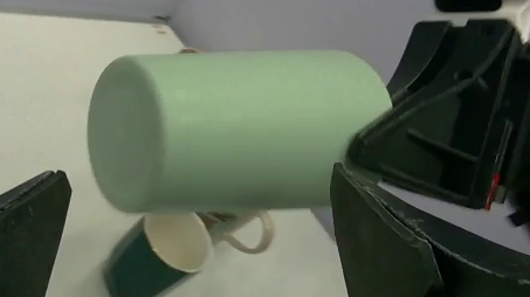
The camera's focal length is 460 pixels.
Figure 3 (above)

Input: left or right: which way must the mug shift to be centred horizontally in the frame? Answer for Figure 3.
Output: Right.
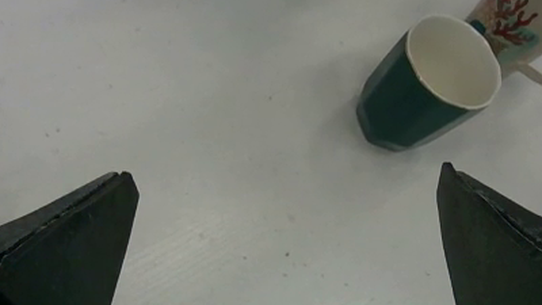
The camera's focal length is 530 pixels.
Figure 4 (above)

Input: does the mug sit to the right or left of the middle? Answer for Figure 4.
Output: Right.
